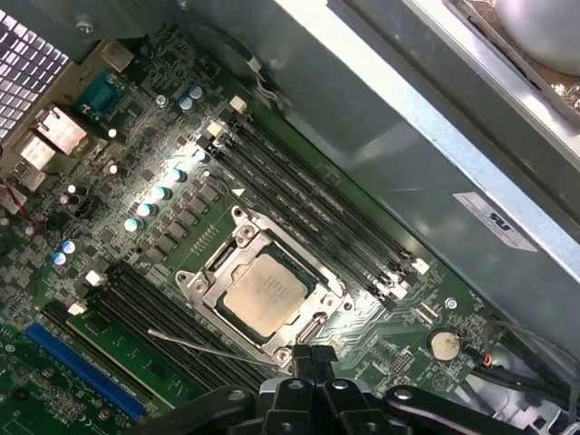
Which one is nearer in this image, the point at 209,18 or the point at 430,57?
the point at 430,57

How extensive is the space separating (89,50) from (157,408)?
0.22m

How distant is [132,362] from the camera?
0.699 ft

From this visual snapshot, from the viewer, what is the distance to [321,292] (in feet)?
0.76

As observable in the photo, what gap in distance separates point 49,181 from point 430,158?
219 millimetres

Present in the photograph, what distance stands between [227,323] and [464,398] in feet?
0.61

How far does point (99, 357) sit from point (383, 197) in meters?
0.21

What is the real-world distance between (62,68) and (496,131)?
0.684ft

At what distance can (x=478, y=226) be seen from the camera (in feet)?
0.47

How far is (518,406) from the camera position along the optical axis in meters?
0.27

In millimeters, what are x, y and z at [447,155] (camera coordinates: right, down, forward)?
(37, -16, 84)

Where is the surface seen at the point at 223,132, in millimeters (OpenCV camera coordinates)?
(-39, -54, 216)

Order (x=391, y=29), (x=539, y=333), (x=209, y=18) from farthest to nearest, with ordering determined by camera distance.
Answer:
(x=539, y=333) → (x=209, y=18) → (x=391, y=29)

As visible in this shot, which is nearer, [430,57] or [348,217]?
[430,57]

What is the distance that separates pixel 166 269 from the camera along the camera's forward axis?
0.23 meters

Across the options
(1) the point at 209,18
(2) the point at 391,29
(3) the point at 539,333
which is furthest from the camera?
(3) the point at 539,333

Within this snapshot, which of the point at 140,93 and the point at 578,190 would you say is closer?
the point at 578,190

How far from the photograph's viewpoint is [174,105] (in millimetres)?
229

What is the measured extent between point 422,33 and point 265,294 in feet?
0.59

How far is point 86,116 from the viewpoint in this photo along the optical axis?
0.22 metres

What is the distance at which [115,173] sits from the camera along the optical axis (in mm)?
229

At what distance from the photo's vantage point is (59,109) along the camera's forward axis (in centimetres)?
19.7

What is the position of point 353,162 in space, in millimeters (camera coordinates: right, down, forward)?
(37, -34, 204)
